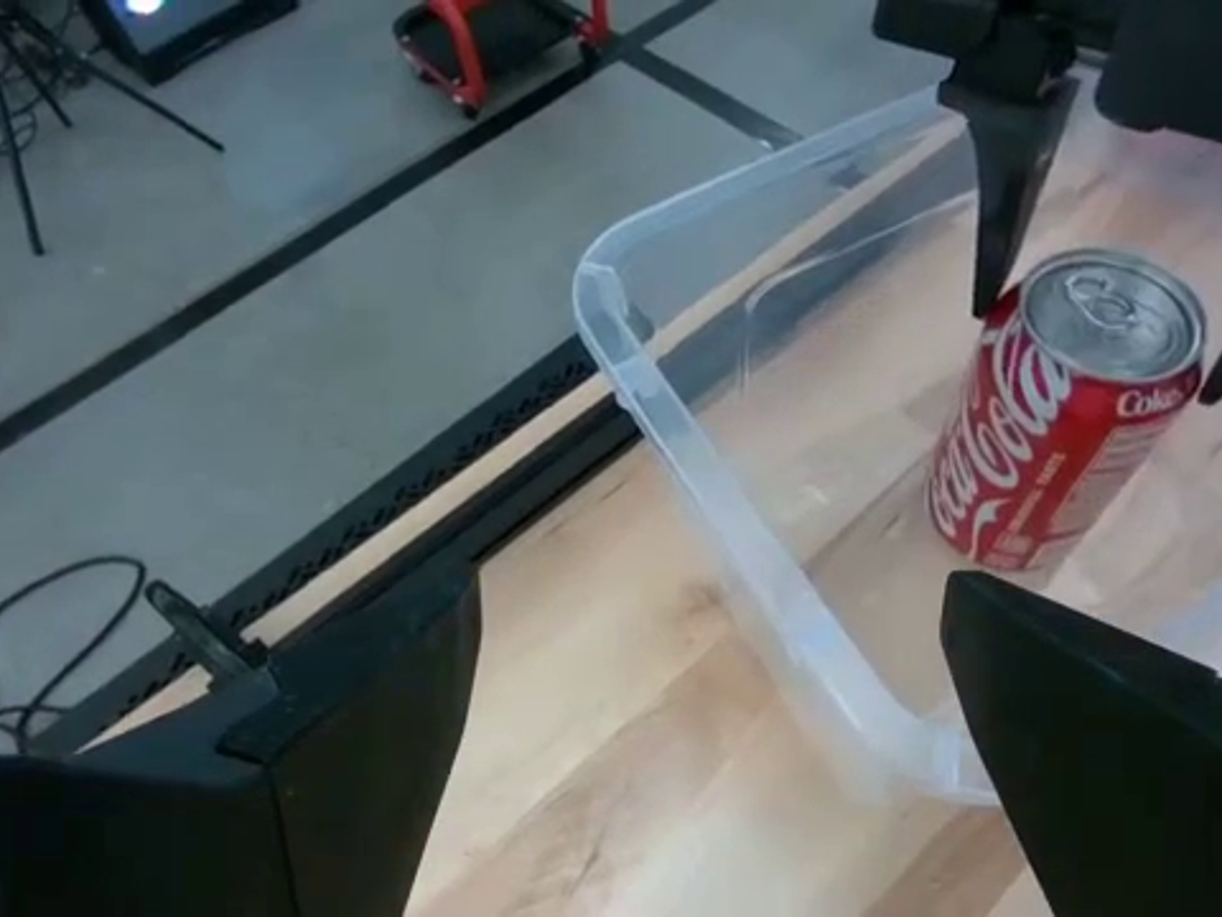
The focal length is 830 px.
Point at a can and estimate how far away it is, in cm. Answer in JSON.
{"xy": [1083, 373], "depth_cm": 23.8}
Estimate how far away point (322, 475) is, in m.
1.39
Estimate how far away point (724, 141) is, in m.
1.76
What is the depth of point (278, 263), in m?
1.69
